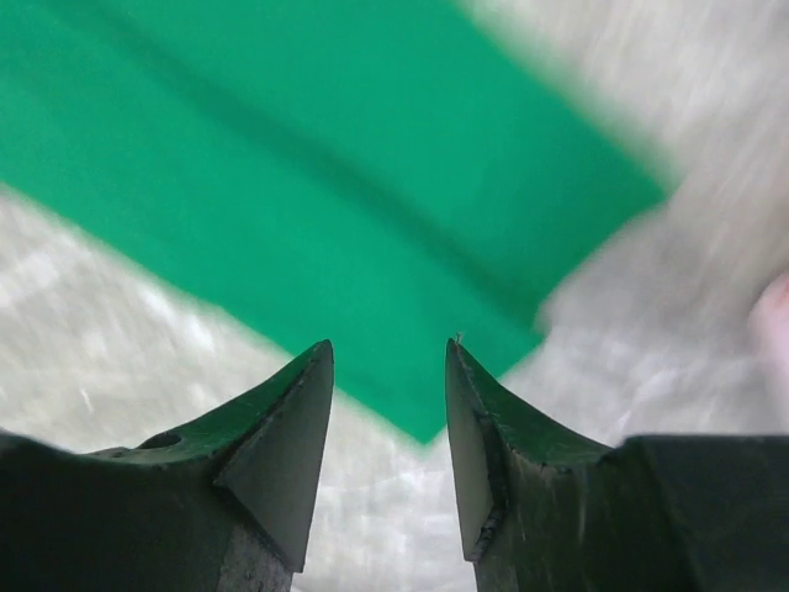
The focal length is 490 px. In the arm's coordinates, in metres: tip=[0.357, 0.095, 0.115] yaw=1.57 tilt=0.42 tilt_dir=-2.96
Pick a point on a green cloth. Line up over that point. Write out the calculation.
Green cloth: at (343, 172)
Spot straight below the gripper: (413, 239)
Offset right in the image ≈ -0.033 m
Offset up in the image ≈ 0.033 m
Image right, in the arm's axes = (cos(yaw), sin(yaw)) = (cos(1.57), sin(1.57)) = (0.001, 1.000)
Image up, in the arm's axes = (-sin(yaw), cos(yaw)) = (-1.000, 0.001)
Move = offset right × image right + offset up × image up = -0.033 × (0.001, 1.000) + 0.033 × (-1.000, 0.001) = (-0.033, -0.033) m
Target = tip + move = (0.357, 0.095) + (-0.033, -0.033) = (0.324, 0.062) m
Length of the move = √((-0.033)² + (-0.033)²) = 0.047 m
Lined up already (within 0.02 m)? 0.047 ≥ 0.02, so no
